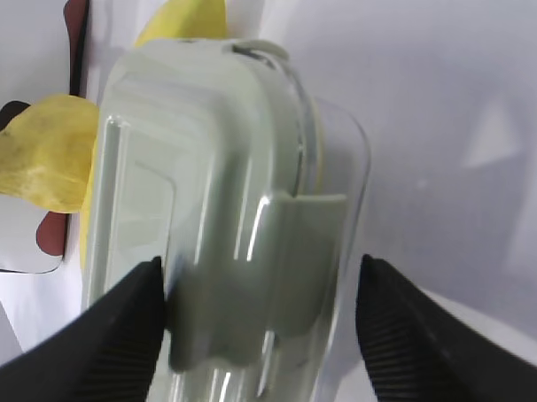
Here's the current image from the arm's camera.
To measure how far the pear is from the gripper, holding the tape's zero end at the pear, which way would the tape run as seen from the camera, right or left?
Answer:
Right.
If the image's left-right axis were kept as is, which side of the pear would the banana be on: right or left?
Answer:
Right.
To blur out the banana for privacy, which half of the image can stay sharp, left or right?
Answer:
Right.
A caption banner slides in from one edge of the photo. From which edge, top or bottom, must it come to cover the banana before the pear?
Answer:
Top.
